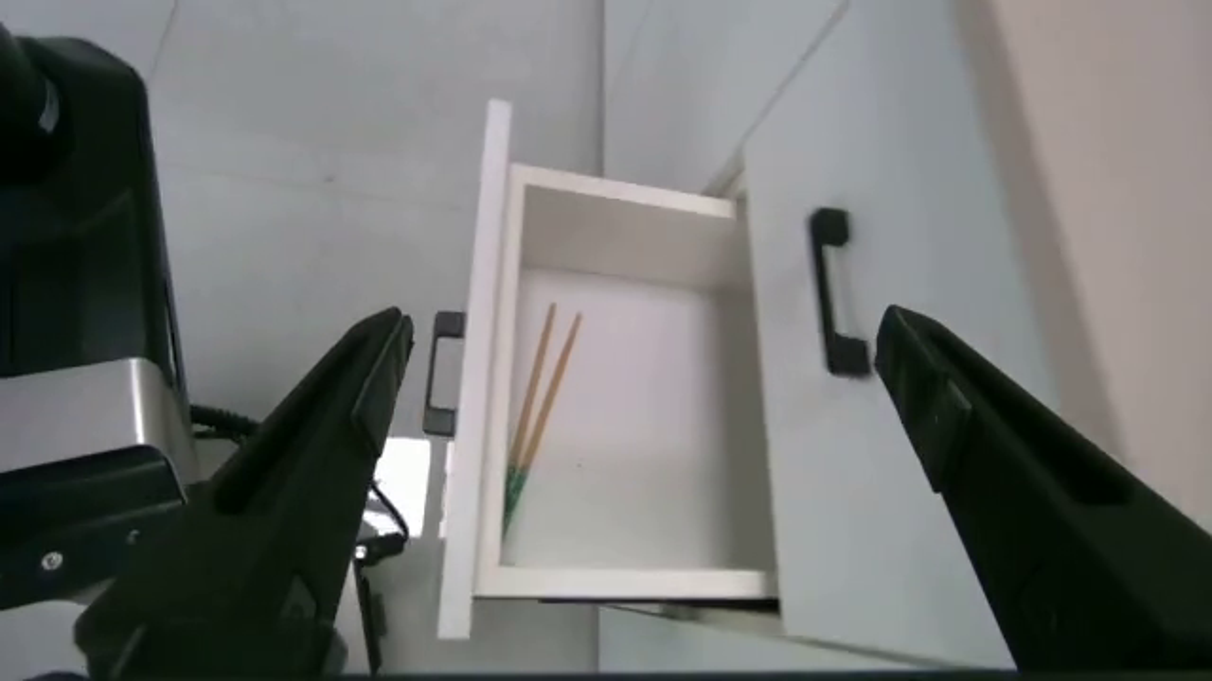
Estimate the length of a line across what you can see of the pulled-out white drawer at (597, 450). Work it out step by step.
Real span ≈ 32.2 cm
Endpoints: (581, 177), (607, 600)
Span in pixels = √((607 - 581)² + (600 - 177)²) = 424 px
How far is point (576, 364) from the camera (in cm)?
57.5
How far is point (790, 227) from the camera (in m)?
0.430
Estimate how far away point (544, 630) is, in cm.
81.0
